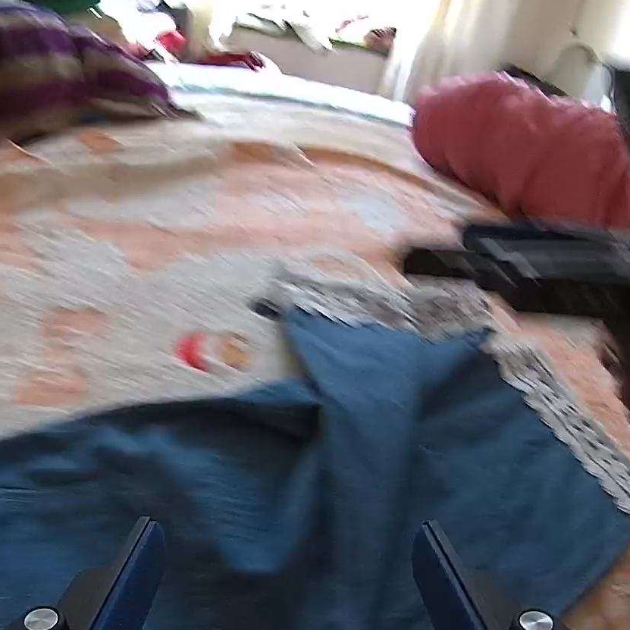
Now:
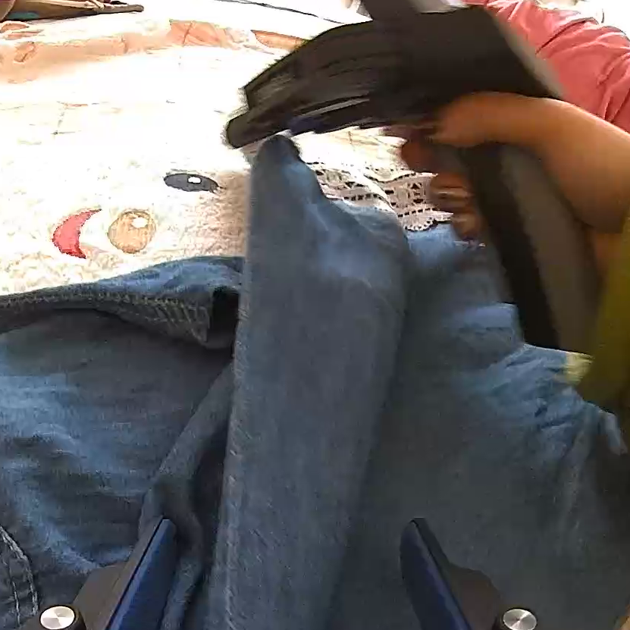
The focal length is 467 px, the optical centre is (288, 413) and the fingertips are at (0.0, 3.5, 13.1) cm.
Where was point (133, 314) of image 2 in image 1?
[253, 415]
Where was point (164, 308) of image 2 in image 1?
[275, 414]
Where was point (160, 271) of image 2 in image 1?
[268, 392]
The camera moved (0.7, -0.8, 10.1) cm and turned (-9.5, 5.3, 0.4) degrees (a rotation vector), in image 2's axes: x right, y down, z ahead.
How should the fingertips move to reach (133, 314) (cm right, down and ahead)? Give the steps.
Same point in image 1: (253, 415)
Lens distortion: too large to triangulate
Depth: about 14.1 cm
Right of the camera: about -4.9 cm
Down from the camera: about -3.2 cm
From the fingertips = (right, down, depth) - fingertips = (-4.9, -3.2, 14.1) - (0.0, 3.5, 13.1) = (-4.9, -6.7, 1.0) cm
Between the fingers? no
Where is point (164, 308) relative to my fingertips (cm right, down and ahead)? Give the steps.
Same point in image 1: (275, 414)
Lens distortion: small
With the camera's turn undone = (275, 414) rotated by (9.5, -5.3, -0.4) degrees = (231, 336)
Shift in x = 231 - 164 = 67 px
Pixels from centre = 231 - 288 = -57 px
Depth = (focal length * move right - pixels from centre * move ahead) / shift = (467 * 0.7 - (-57) * 10.1) / 67 = (326.9 - (-575.7)) / 67 = 902.6 / 67 = 13.5 cm
Right of the camera: about -3.7 cm
Down from the camera: about -3.2 cm
From the fingertips = (right, down, depth) - fingertips = (-3.7, -3.2, 13.5) - (0.0, 3.5, 13.1) = (-3.7, -6.7, 0.4) cm
Between the fingers? no
